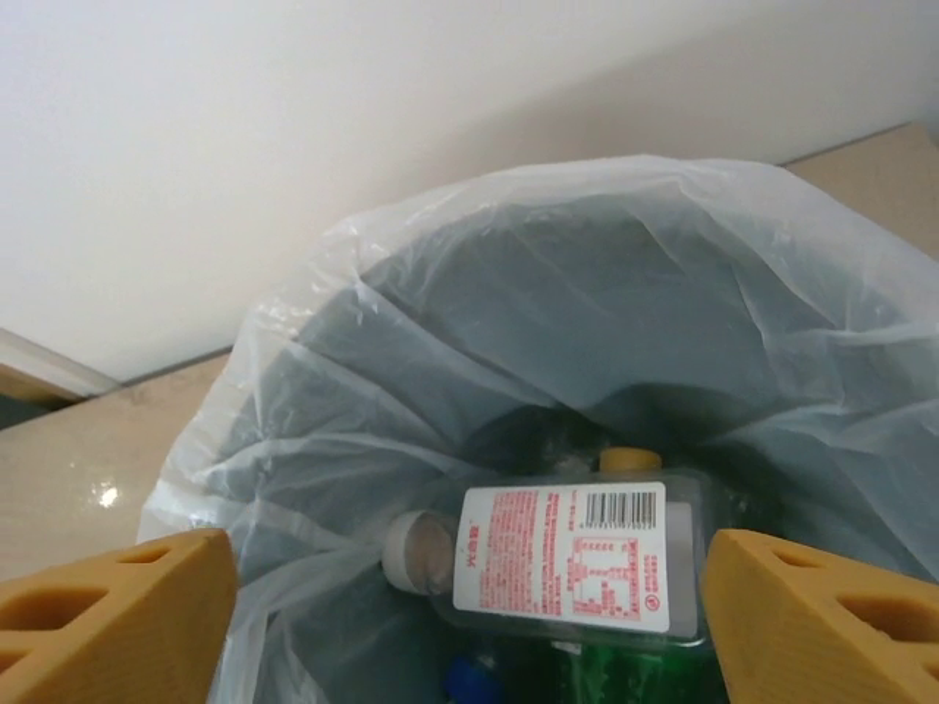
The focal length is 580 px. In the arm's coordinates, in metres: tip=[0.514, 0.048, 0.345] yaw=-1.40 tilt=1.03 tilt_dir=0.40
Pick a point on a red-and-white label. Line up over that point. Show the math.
Red-and-white label: pixel (572, 553)
Spot straight below the gripper: (610, 625)
Offset right in the image ≈ -0.011 m
Offset up in the image ≈ 0.025 m
Image right, in the arm's axes = (cos(yaw), sin(yaw)) = (cos(-1.40), sin(-1.40)) = (0.170, -0.985)
Image up, in the arm's axes = (-sin(yaw), cos(yaw)) = (0.985, 0.170)
Move = offset right · image right + offset up · image up = -0.011 · (0.170, -0.985) + 0.025 · (0.985, 0.170) = (0.023, 0.015) m
Goal = tip + move = (0.514, 0.048) + (0.023, 0.015) = (0.537, 0.063) m
Length of the move = √(0.023² + 0.015²) = 0.027 m
Lined up already (within 0.02 m)? 0.027 ≥ 0.02, so no
